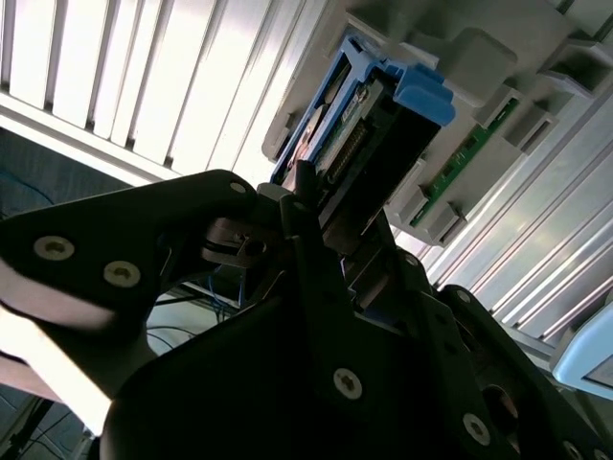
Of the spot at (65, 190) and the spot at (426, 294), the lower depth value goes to the spot at (426, 294).
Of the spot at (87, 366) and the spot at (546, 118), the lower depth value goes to the spot at (87, 366).
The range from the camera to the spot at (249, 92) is 335 mm.
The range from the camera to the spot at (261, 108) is 342 mm.
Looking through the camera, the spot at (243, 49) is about 318 mm away.
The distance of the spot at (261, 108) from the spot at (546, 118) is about 237 mm.
